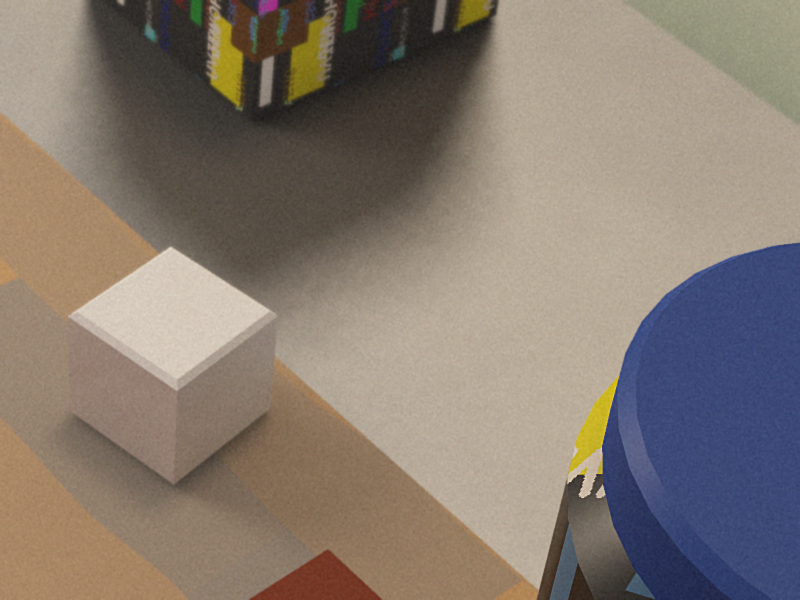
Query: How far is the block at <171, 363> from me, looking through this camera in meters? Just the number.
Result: 0.386
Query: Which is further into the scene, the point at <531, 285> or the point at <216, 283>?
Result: point at <531, 285>
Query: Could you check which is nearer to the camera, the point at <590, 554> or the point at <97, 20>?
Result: point at <590, 554>
